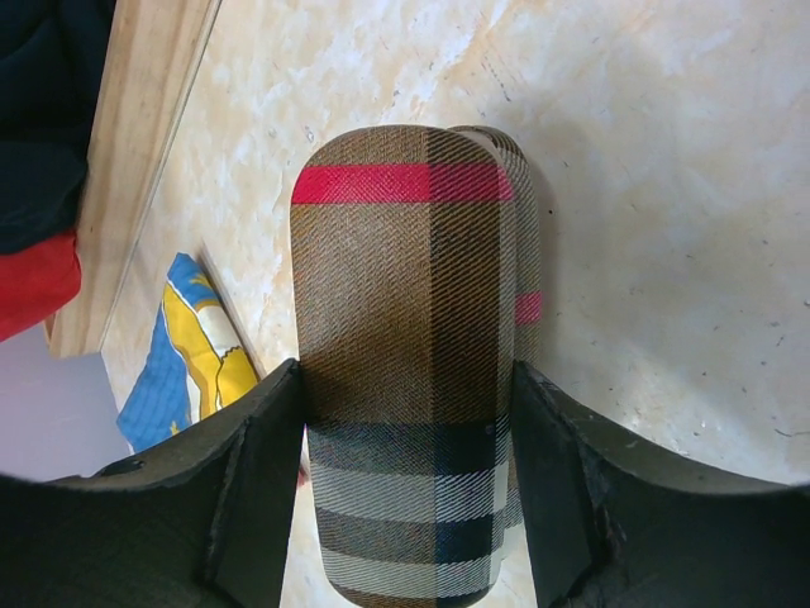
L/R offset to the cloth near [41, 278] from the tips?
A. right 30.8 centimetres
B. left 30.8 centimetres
B
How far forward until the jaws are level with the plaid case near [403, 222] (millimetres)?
12 millimetres
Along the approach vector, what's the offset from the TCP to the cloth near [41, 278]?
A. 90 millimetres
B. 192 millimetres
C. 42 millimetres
B
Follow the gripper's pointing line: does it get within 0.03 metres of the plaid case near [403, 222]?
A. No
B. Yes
A
